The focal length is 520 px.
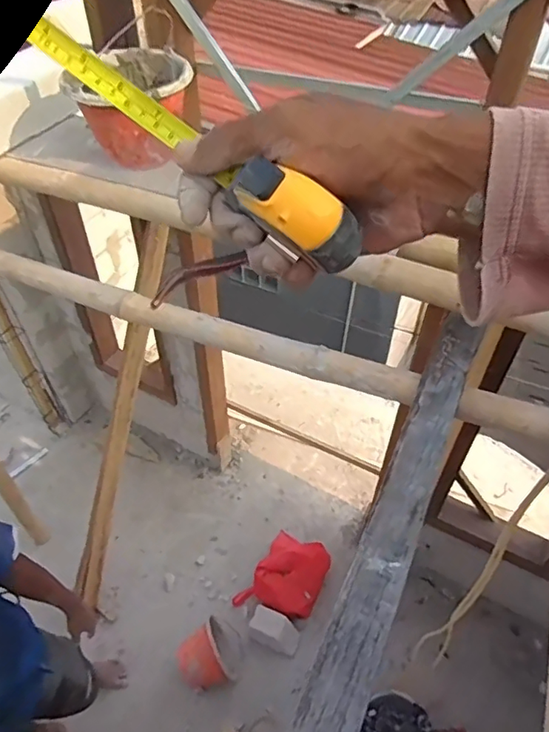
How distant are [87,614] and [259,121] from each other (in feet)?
4.88

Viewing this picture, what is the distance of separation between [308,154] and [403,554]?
1.745 feet

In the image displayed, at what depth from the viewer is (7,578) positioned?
1.21 meters

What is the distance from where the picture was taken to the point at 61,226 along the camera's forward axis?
6.176 ft

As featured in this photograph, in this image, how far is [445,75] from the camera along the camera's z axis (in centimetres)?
124.8

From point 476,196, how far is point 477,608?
2212 millimetres

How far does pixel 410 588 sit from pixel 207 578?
0.85 meters

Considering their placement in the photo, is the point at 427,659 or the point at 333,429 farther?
the point at 333,429

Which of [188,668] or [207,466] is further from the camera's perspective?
[207,466]

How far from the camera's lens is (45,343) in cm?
227.4

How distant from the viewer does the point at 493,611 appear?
2.05 metres

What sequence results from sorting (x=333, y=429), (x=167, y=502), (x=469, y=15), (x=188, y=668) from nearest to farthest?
(x=469, y=15), (x=188, y=668), (x=167, y=502), (x=333, y=429)

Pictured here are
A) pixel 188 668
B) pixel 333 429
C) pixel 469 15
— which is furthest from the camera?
pixel 333 429

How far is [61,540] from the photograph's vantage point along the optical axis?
2.36 meters

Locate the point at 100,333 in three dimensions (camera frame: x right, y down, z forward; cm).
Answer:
(-74.9, -13.9, 223.7)

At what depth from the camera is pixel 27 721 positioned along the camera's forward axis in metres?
1.21

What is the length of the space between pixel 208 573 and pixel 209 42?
1922 millimetres

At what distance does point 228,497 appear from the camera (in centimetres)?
242.2

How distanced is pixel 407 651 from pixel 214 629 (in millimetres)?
756

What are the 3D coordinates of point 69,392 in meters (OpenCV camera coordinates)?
(-0.997, 0.128, 2.518)

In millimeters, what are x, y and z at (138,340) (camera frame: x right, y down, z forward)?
(-428, -81, 1635)

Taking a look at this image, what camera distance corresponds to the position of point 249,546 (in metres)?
2.31

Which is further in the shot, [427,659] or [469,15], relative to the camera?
[427,659]
